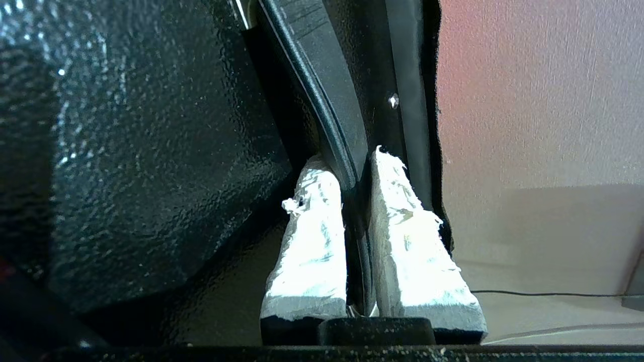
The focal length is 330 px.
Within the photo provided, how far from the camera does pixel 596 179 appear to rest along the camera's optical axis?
369mm

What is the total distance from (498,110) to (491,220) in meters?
0.18

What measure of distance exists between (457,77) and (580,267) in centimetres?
32.3

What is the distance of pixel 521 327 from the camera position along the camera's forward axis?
54.6 cm

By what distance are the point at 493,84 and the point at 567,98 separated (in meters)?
0.07

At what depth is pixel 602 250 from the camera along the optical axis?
1.377ft

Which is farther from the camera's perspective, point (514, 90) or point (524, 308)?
point (524, 308)

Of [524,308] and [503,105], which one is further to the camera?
[524,308]

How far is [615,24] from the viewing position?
28.4 cm

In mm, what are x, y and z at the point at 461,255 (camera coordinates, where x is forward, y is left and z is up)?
(571, -241, -130)

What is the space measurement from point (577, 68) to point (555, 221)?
0.21 meters

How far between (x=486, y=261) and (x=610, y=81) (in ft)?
1.08

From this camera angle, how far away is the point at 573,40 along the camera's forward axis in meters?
0.31

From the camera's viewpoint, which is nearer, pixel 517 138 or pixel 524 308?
pixel 517 138

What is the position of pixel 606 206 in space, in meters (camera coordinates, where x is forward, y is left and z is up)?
(0.382, -0.334, -0.029)

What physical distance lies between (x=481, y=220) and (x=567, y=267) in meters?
0.13

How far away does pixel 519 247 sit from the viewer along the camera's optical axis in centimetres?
48.9

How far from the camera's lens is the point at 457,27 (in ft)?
1.16

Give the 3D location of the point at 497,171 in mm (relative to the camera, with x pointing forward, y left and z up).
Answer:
(434, -232, 14)

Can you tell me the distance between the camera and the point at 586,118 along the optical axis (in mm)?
339

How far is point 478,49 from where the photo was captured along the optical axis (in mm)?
357
